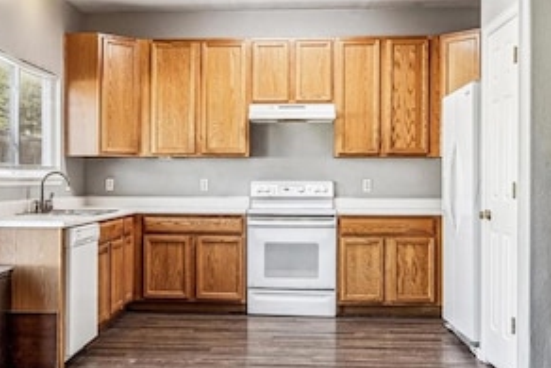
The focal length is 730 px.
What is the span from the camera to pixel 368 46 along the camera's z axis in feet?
21.0

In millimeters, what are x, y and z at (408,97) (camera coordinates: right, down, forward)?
(1133, -745, 6378)

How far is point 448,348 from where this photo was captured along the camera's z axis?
5.06 meters

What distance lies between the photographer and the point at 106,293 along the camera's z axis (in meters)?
5.28

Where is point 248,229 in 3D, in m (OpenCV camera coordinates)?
(-0.24, 0.39, 6.23)

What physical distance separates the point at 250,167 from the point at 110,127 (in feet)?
4.40

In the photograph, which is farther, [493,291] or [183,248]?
[183,248]

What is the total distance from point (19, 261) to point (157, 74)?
2.74 m

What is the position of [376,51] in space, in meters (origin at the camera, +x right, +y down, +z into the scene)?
(0.86, -1.14, 6.39)

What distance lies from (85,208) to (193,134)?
116 centimetres

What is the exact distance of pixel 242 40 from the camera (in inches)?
256

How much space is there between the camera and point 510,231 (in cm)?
407

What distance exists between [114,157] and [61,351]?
282 cm

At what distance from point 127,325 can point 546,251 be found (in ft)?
10.8

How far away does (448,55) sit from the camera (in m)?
6.07

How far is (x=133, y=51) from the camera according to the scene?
6462mm

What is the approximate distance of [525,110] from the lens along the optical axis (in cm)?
381

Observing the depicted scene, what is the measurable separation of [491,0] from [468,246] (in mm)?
1606

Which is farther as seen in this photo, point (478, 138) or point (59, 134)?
point (59, 134)

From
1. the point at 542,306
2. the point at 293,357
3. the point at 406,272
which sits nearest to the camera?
the point at 542,306

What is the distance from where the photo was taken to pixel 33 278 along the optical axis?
4.20 metres

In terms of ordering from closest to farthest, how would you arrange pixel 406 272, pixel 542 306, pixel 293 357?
pixel 542 306 < pixel 293 357 < pixel 406 272
